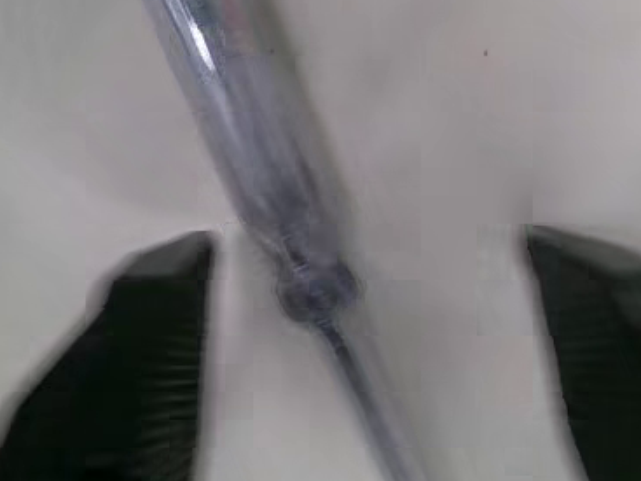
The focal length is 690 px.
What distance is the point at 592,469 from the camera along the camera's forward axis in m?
0.089

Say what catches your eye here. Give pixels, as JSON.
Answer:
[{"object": "clear screwdriver", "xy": [248, 126]}]

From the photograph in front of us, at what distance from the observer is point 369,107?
0.311ft

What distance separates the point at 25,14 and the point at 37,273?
39mm

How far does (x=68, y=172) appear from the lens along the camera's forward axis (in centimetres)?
10.1

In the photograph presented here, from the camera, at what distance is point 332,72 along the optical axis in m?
0.094

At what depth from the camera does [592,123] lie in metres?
0.092

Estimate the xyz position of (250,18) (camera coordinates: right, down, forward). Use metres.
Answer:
(-0.010, -0.031, 0.093)

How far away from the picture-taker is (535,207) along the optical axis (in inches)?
3.74

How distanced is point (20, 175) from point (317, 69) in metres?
0.048

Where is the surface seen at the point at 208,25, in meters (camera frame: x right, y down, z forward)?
(-0.016, -0.030, 0.094)

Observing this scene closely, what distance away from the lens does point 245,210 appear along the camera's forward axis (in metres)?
0.098

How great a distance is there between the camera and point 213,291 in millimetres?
102

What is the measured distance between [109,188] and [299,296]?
0.106ft

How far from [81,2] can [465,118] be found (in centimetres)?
5.7
